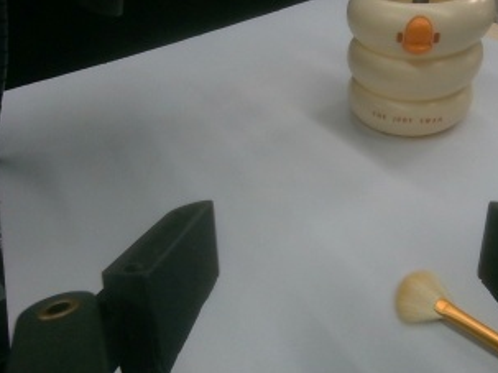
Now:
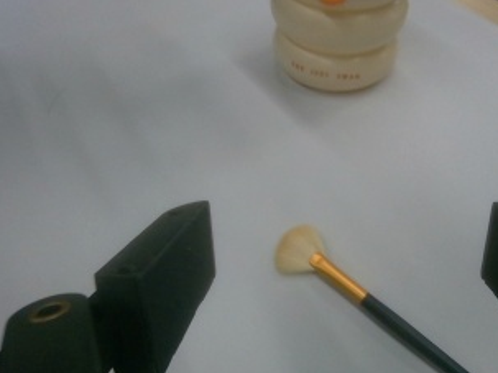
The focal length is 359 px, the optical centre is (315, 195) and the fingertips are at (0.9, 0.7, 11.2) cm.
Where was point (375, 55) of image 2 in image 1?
[452, 99]
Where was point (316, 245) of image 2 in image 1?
[439, 291]
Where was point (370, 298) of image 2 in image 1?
out of view
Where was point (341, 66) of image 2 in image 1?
[421, 111]
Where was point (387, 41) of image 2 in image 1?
[463, 86]
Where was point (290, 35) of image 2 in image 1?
[368, 86]
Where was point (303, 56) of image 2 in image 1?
[383, 105]
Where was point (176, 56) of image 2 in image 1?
[255, 115]
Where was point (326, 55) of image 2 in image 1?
[406, 101]
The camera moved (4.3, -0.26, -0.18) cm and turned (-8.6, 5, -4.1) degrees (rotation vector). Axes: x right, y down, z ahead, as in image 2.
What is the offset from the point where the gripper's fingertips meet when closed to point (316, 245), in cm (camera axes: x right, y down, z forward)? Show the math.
Same point in image 1: (439, 291)
Lens distortion: small
Without the rotation = (439, 291) rotated by (8.6, -5, 4.1) degrees = (397, 240)
Shift in x = 397 - 316 = 81 px
Pixels from centre = 397 - 315 = 82 px
Depth = (focal length * move right - pixels from centre * move ahead) / shift = (359 * 4.3 - 82 * (-0.18)) / 81 = (1543.7 - (-14.76)) / 81 = 1558.46 / 81 = 19.2 cm
Right of the camera = (x - centre x) * depth / focal length = (316 - 315) * 19.2 / 359 = 0.1 cm
Down from the camera = (y - centre y) * depth / focal length = (245 - 195) * 19.2 / 359 = 2.7 cm
Offset = (right, down, depth) - fingertips = (0.1, 2.7, 19.2) - (0.9, 0.7, 11.2) = (-0.8, 2.0, 8.0) cm
Between the fingers? no
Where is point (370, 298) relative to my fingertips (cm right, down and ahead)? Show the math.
Same point in image 1: out of view, so can't triangulate
Estimated depth ~ 17.8 cm
Right of the camera = (x - centre x) * depth / focal length = (370 - 315) * 17.8 / 359 = 2.7 cm
Down from the camera = (y - centre y) * depth / focal length = (298 - 195) * 17.8 / 359 = 5.1 cm
Offset = (right, down, depth) - fingertips = (2.7, 5.1, 17.8) - (0.9, 0.7, 11.2) = (1.8, 4.4, 6.6) cm
Between the fingers? no
